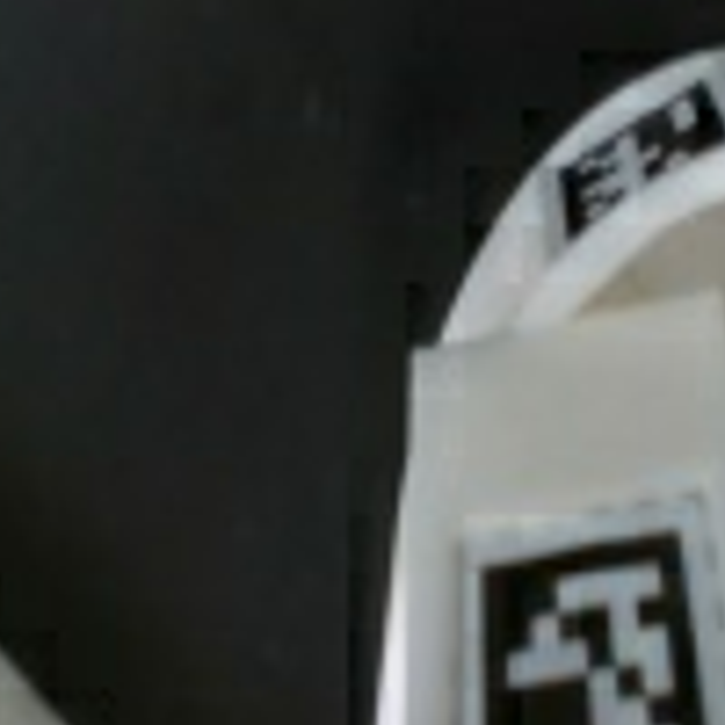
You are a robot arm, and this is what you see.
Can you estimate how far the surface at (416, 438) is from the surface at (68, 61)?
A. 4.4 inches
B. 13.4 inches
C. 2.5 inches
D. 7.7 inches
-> C. 2.5 inches
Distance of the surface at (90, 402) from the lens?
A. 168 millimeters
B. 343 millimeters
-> A. 168 millimeters
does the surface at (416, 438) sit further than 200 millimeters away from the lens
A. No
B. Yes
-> A. No
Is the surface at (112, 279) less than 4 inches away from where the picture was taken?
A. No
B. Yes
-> A. No
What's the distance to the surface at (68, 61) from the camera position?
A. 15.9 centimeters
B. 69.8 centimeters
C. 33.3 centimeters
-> A. 15.9 centimeters
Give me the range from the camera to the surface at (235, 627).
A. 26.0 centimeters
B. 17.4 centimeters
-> B. 17.4 centimeters
